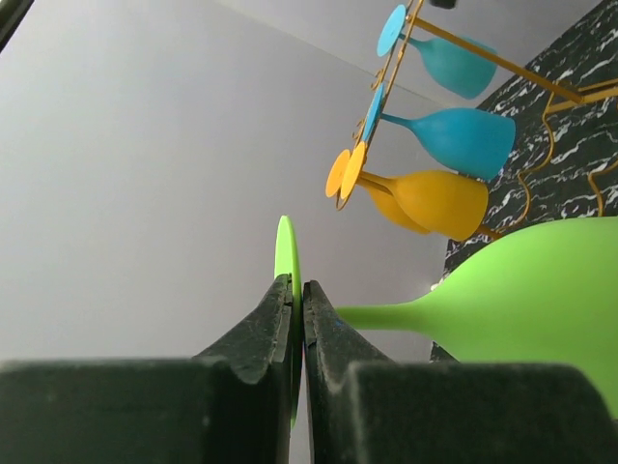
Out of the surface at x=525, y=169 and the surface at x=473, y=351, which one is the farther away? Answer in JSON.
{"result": "surface at x=525, y=169"}

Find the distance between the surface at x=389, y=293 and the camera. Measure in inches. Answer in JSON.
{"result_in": 33.5}

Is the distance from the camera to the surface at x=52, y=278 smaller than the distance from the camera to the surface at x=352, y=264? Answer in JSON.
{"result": true}

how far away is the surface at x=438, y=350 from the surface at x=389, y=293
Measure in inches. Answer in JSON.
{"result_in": 5.7}

